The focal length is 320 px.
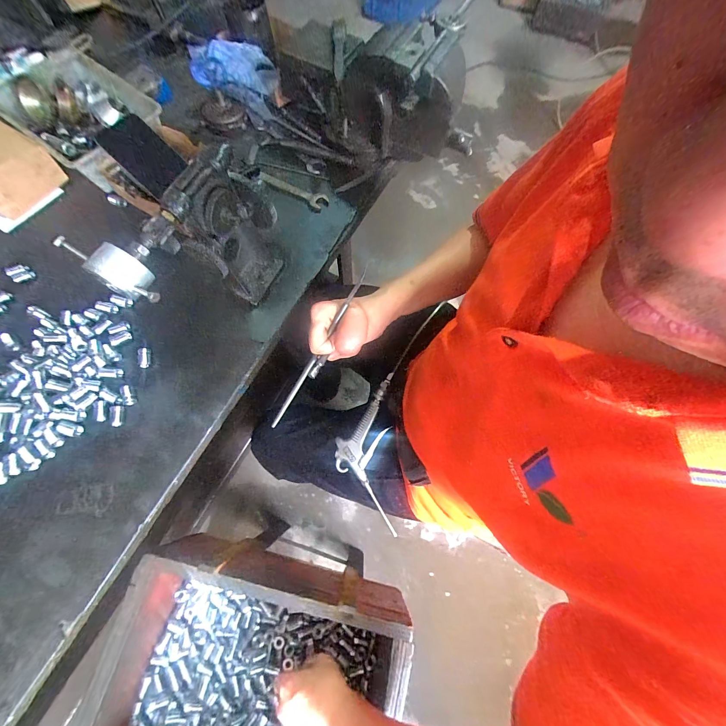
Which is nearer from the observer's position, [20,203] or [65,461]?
[65,461]

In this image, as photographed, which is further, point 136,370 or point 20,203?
point 20,203

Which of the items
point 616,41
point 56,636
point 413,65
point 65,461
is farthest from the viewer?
point 616,41

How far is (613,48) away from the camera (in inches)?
62.01

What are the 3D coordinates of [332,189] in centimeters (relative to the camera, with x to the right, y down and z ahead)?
(-5.3, -30.5, 56.6)

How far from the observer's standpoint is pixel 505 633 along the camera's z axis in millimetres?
838

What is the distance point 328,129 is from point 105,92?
0.374m

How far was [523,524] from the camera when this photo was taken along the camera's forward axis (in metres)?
0.229

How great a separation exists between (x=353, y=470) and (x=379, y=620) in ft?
0.637

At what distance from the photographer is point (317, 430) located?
0.567 meters

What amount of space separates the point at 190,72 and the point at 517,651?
144.0 centimetres

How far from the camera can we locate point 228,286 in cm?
46.2

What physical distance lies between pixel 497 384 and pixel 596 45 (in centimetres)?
234.6

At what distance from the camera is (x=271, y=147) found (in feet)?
1.916

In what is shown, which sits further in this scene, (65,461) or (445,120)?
(445,120)

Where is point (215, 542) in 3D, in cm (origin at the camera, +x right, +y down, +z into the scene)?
(-23.6, 28.8, 51.6)

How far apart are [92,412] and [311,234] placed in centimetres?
39.7

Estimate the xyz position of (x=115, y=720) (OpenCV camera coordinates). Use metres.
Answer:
(-0.309, 0.446, 0.402)

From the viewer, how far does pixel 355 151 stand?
58.4 cm

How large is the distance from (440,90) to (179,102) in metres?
0.450

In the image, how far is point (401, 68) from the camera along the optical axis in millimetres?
452

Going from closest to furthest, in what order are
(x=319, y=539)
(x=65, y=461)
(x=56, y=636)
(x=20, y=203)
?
(x=56, y=636), (x=65, y=461), (x=20, y=203), (x=319, y=539)

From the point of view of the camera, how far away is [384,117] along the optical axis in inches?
20.82
